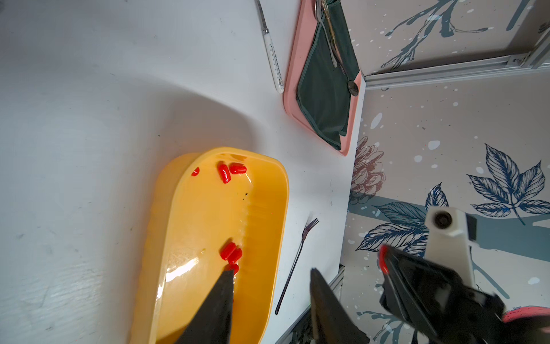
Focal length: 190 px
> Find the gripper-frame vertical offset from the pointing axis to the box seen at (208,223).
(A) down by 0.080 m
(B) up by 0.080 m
A
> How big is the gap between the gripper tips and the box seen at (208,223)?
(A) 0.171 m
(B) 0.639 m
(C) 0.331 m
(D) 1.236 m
A
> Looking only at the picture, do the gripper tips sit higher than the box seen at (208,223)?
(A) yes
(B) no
B
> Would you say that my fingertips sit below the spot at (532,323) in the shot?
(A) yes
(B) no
B
